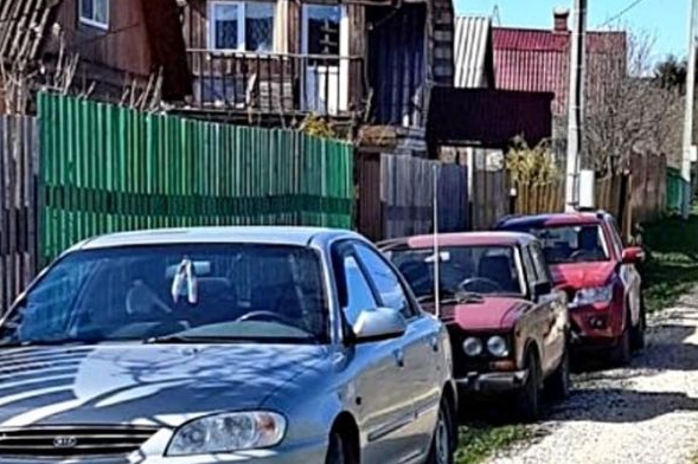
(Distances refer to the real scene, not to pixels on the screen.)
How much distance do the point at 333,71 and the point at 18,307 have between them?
75.2ft

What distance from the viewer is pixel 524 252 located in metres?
14.0

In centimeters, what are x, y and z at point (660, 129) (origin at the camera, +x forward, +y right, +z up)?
(6266, 1184, 390)

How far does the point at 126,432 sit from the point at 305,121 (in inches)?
726

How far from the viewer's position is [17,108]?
13.6m

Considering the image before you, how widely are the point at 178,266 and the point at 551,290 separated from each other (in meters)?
6.20

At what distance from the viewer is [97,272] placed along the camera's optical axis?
27.6ft

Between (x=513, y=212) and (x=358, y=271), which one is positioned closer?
(x=358, y=271)

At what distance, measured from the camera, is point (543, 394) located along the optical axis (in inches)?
566

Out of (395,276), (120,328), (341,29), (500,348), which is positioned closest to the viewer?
(120,328)

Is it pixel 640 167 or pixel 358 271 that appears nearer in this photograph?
pixel 358 271

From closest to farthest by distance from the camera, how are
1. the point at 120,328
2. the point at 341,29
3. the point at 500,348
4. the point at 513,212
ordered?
the point at 120,328 → the point at 500,348 → the point at 513,212 → the point at 341,29

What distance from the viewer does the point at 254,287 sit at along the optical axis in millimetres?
8280

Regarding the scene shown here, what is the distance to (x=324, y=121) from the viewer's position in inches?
1072

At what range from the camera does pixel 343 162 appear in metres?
18.1

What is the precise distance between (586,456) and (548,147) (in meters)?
23.4

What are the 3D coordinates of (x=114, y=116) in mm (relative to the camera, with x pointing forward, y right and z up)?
(11850, -1656, 816)

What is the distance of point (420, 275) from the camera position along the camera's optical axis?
1353 centimetres

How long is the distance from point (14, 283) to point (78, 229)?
130cm

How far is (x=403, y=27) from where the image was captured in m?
34.4

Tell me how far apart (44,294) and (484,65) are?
137 feet

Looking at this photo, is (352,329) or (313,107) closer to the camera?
(352,329)

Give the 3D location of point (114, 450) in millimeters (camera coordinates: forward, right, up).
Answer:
(6760, -949, -885)
